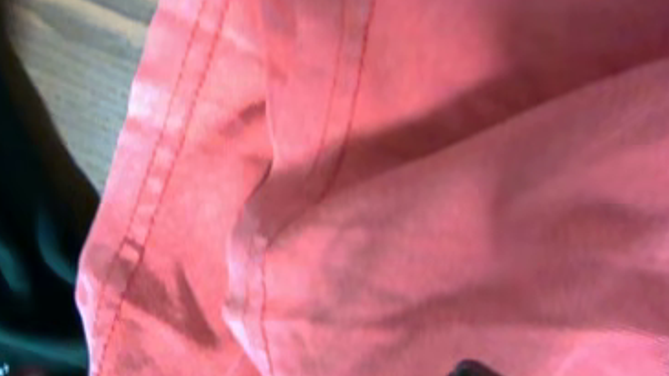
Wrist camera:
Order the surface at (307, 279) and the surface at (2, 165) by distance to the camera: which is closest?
The surface at (307, 279).
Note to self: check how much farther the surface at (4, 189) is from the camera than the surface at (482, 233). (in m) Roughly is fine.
0.03 m.
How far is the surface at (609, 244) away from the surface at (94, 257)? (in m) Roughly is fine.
0.13 m.
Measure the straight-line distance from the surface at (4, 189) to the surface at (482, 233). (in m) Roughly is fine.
0.13 m.
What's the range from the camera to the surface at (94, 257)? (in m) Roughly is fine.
0.16 m.
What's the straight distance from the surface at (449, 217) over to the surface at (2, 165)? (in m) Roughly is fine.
0.12 m.
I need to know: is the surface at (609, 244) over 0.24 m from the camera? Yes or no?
No.
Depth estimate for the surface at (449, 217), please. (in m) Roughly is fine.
0.13 m.
